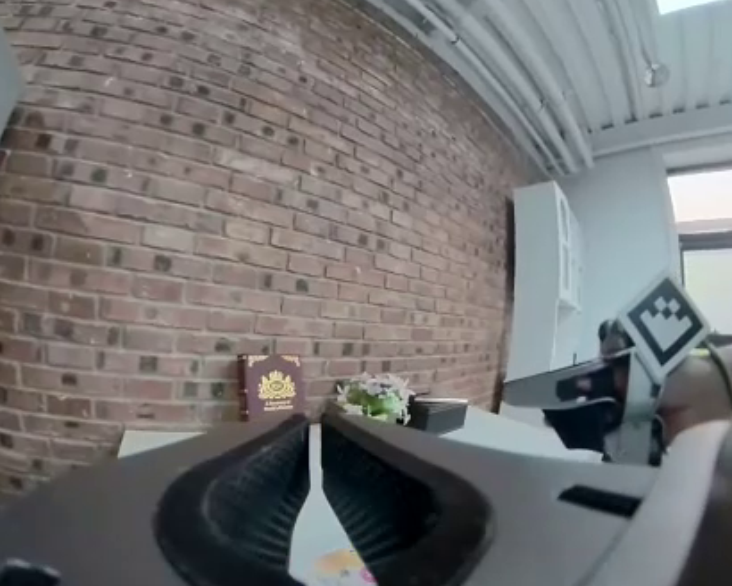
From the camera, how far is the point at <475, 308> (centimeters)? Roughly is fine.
136 cm
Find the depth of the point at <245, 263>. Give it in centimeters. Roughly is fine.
62 cm
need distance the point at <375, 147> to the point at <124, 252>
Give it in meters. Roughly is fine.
0.86 m
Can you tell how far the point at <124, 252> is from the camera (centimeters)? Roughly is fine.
43 cm
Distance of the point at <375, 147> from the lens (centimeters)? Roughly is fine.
90 cm
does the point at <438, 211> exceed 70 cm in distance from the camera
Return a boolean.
true
